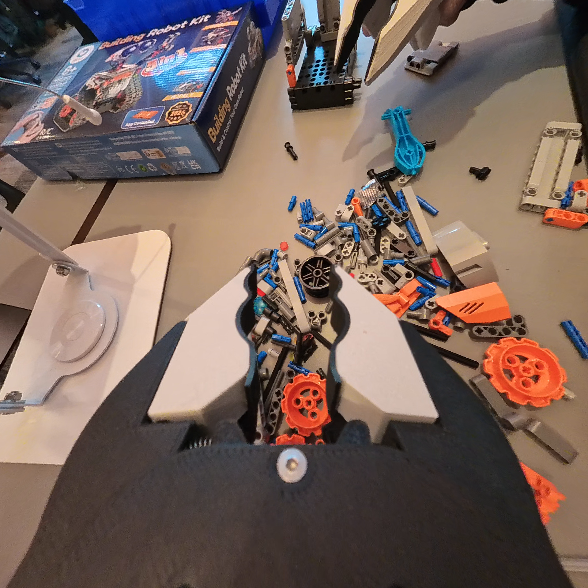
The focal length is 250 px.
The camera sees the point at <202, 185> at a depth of 30 cm.
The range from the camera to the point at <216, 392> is 7 cm.
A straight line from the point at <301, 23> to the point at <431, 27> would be 17 cm long.
